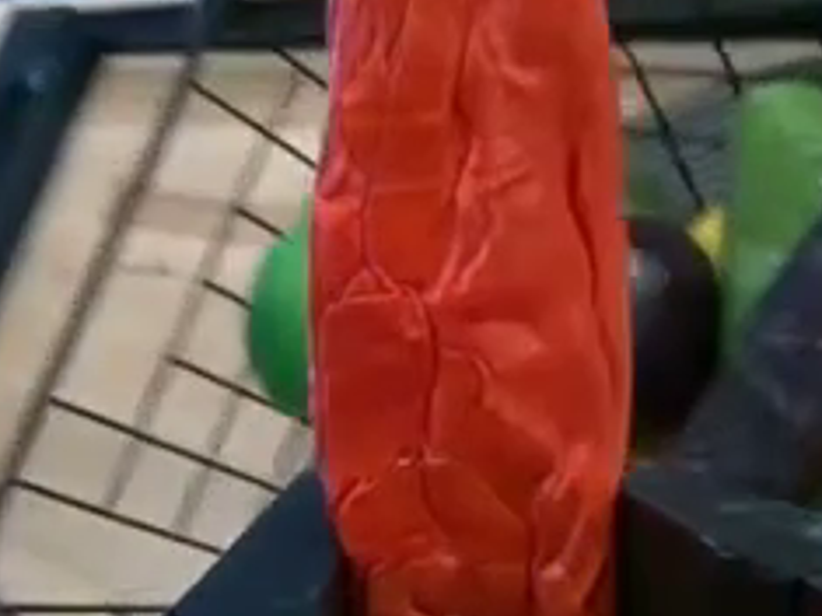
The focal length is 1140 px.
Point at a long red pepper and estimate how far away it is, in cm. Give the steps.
Location: (466, 285)
Endpoints: (312, 310), (630, 308)
Size in pixels = √((630 - 312)² + (310 - 308)²) = 318 px
Actual size ≈ 2.4 cm
Depth = focal length × actual size / size in pixels = 1140 × 2.4 / 318 = 8.6 cm
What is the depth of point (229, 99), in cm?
55.0
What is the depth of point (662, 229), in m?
0.27
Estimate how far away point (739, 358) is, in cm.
22.3
